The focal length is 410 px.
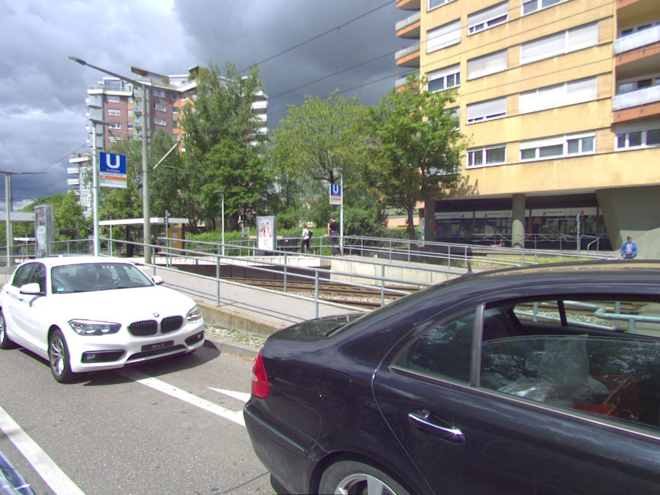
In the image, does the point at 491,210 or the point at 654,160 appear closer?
the point at 654,160

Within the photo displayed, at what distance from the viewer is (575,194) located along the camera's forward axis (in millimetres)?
26308

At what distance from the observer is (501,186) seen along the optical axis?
25452mm

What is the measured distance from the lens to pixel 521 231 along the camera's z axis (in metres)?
25.7

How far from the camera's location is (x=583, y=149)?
900 inches

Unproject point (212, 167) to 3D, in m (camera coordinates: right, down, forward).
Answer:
(-15.33, -10.11, 52.77)

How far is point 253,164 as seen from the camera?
50260 millimetres

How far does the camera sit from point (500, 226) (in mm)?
29513

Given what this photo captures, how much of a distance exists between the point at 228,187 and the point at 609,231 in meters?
38.7

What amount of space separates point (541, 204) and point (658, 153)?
7432 millimetres

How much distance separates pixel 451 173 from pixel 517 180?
3728mm

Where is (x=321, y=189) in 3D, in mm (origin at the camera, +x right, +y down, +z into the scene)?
(-1071, -6653, 48354)

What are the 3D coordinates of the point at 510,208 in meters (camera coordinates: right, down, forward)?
(12.31, -2.63, 28.67)

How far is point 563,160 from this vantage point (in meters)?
23.2

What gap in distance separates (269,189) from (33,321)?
5891 cm

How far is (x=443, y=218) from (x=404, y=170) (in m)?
9.13

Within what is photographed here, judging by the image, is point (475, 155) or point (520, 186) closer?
point (520, 186)

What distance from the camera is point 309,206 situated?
190ft

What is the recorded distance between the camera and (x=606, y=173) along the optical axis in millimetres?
21901

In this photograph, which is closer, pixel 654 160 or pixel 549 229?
pixel 654 160

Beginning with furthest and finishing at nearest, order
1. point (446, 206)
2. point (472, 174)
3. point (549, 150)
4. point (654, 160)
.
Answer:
1. point (446, 206)
2. point (472, 174)
3. point (549, 150)
4. point (654, 160)

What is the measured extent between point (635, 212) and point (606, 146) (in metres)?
3.71

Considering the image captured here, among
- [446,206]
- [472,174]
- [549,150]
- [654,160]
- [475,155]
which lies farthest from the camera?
[446,206]
